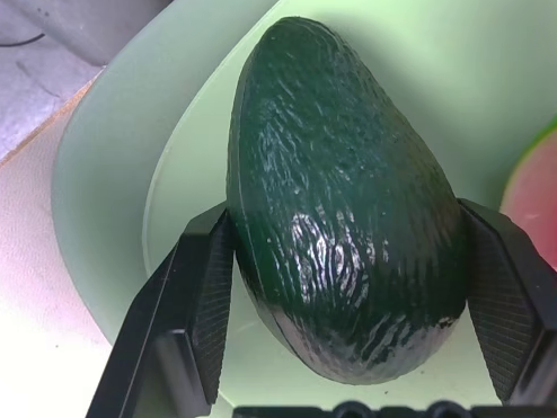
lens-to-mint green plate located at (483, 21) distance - 15.3 centimeters
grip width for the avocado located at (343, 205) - 5.9 centimeters
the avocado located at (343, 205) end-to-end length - 9.8 centimeters
